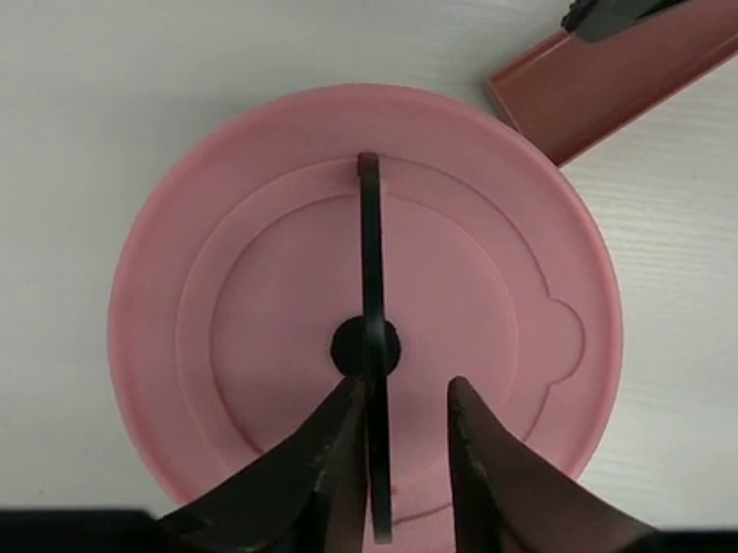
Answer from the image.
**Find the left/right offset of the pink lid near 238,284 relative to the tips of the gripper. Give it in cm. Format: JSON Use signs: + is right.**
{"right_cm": -3.9}

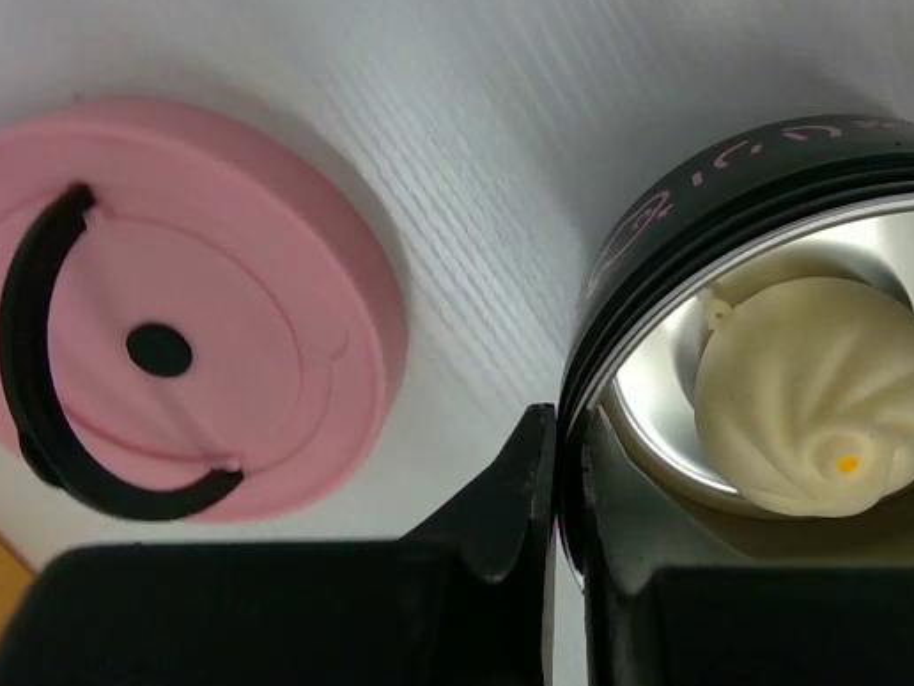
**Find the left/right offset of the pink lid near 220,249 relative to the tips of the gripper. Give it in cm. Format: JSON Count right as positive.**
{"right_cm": -8.3}

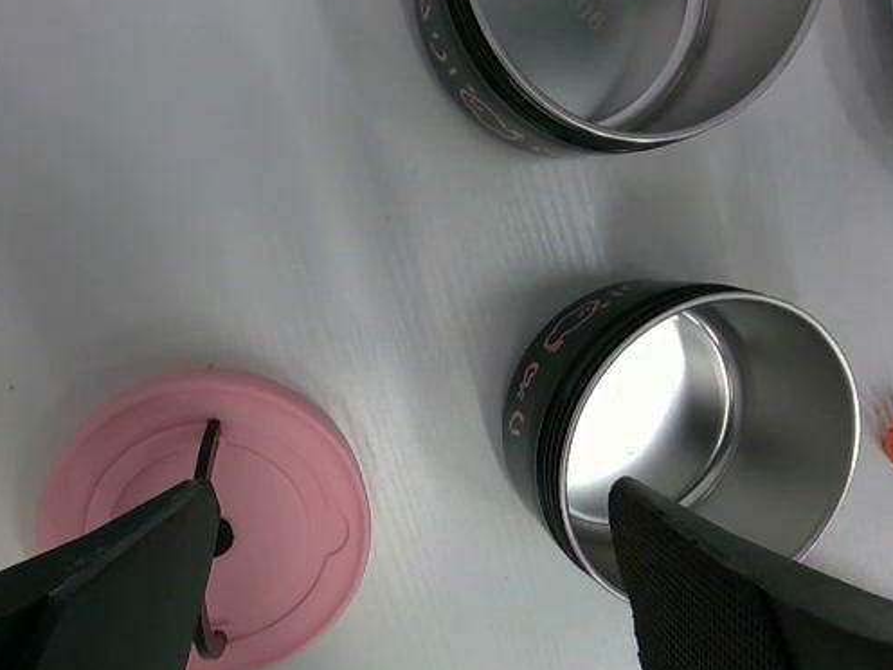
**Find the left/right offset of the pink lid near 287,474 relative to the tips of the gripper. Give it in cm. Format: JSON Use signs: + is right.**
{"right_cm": -4.5}

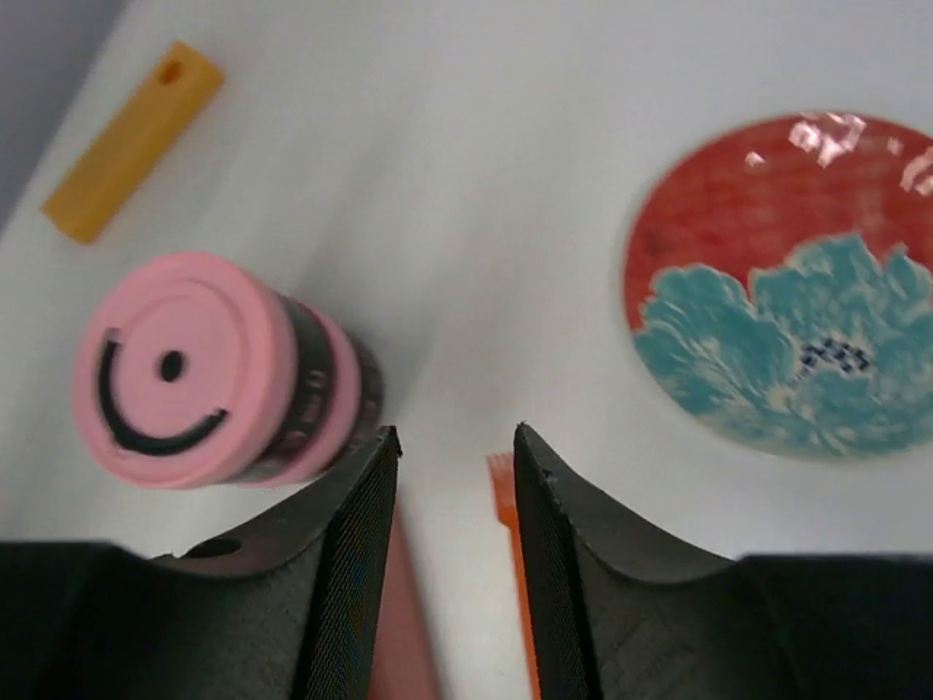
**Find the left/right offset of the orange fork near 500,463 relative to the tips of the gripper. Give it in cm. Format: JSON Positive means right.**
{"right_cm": 2.7}

